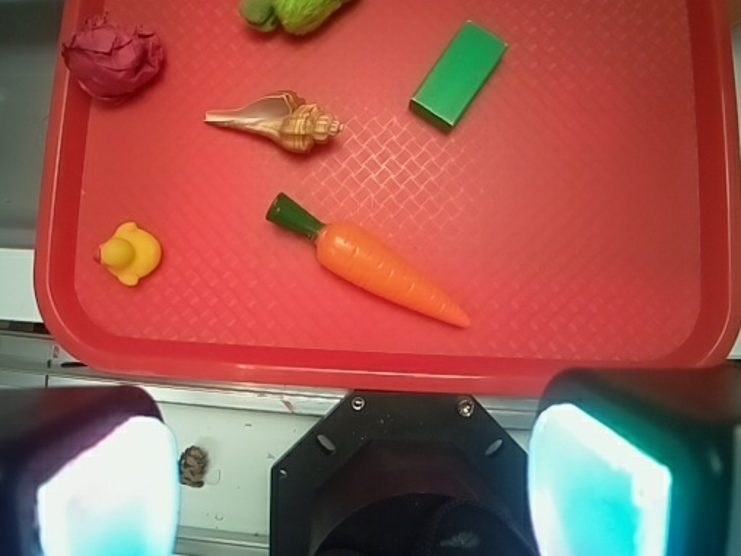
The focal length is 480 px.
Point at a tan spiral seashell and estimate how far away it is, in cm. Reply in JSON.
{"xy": [280, 120], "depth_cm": 27.0}
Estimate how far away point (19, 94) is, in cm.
32.2
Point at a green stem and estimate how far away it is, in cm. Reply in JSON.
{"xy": [292, 216], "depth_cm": 26.4}
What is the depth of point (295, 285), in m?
0.285
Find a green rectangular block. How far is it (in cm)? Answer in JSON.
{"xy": [460, 73], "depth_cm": 27.8}
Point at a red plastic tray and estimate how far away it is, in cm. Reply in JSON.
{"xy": [681, 175], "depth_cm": 27.9}
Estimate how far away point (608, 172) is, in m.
0.281
